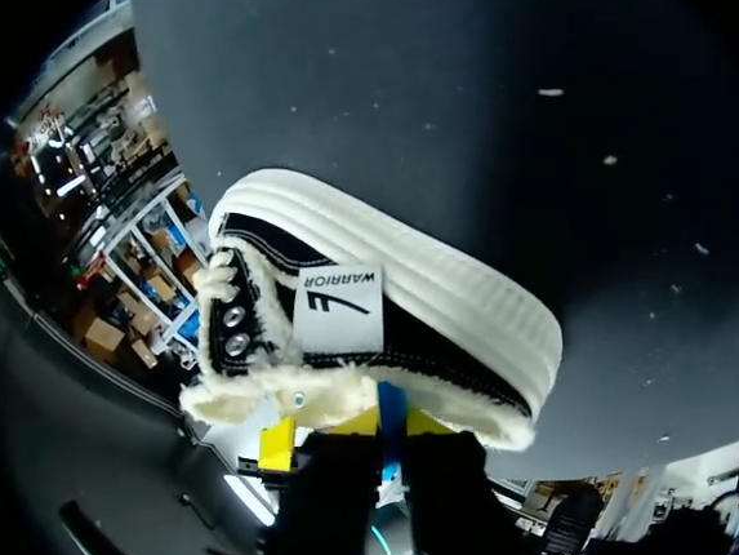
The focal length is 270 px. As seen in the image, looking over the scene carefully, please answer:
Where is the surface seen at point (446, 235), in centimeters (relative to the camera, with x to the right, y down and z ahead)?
(3.2, -1.8, 10.7)

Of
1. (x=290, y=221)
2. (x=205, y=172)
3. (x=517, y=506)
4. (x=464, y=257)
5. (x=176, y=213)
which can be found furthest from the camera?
(x=176, y=213)

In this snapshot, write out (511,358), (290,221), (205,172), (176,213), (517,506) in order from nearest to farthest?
1. (511,358)
2. (290,221)
3. (205,172)
4. (517,506)
5. (176,213)

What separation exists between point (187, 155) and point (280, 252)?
290mm

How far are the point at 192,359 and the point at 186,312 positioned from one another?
2.260ft

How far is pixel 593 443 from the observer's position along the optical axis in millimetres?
120

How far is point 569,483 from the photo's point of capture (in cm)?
131.8

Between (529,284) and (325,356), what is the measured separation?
0.083m

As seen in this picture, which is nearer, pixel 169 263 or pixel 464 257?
pixel 464 257

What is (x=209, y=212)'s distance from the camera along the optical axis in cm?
39.6

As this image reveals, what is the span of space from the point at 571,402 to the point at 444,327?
11.0 centimetres

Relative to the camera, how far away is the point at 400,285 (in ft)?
0.331

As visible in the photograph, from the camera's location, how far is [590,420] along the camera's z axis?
11.0 cm

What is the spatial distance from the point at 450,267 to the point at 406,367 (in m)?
0.042

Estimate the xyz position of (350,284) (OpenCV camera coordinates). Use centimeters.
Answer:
(-0.7, 0.3, 10.4)

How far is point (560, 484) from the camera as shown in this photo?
4.490ft

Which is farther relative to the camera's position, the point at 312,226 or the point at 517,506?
the point at 517,506

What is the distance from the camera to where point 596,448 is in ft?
0.396

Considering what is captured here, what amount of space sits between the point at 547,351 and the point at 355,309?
76mm

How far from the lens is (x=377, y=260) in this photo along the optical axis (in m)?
0.108

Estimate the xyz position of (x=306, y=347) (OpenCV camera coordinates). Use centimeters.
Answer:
(-2.4, 2.6, 9.7)

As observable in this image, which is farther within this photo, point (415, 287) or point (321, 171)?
point (321, 171)

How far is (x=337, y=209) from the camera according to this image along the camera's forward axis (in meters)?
0.127
